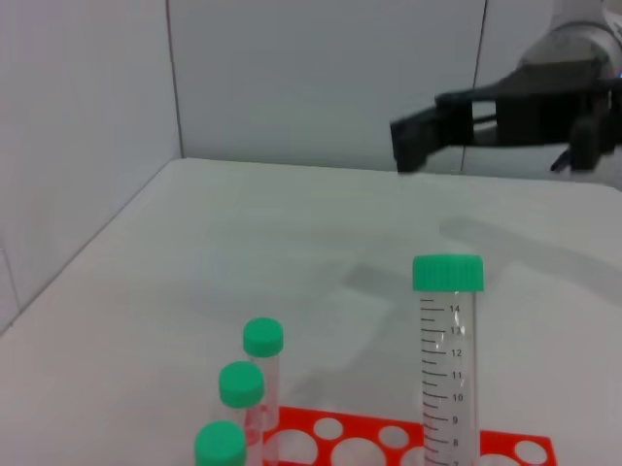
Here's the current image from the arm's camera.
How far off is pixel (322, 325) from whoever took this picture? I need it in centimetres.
It's 49.8 cm away.

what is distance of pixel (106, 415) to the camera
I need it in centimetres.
It's 40.8 cm away.

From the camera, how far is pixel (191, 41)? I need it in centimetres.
I'd say 75.3 cm.

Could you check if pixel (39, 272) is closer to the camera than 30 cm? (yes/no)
no

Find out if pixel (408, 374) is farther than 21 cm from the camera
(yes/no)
yes

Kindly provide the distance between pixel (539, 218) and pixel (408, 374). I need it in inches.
Just about 12.7 in.

